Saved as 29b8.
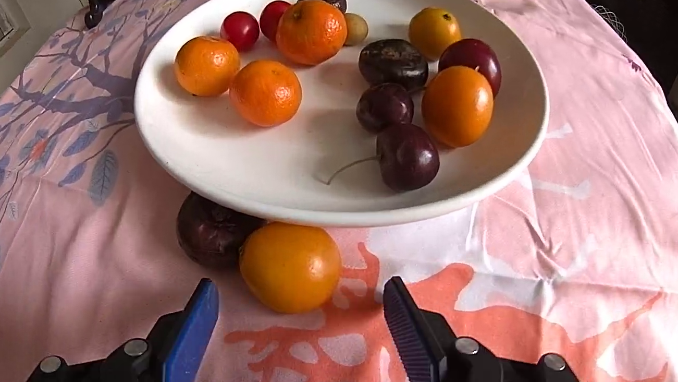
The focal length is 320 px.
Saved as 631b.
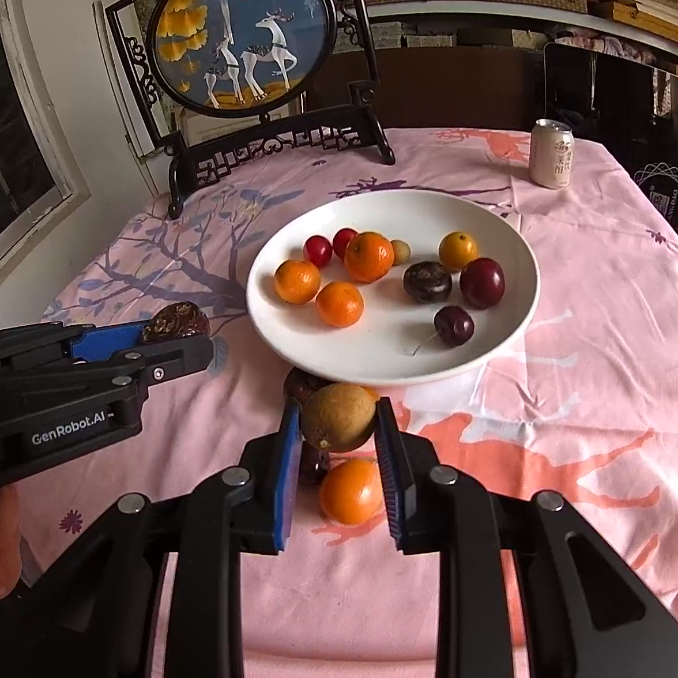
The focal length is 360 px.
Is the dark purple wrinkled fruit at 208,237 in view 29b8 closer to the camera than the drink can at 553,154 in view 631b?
Yes.
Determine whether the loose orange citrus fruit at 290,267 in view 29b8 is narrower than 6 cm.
Yes.
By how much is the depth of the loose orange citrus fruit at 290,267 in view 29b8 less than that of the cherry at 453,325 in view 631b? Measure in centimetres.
13.3
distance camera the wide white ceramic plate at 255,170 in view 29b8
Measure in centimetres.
15.7
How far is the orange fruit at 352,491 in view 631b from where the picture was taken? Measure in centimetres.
18.0
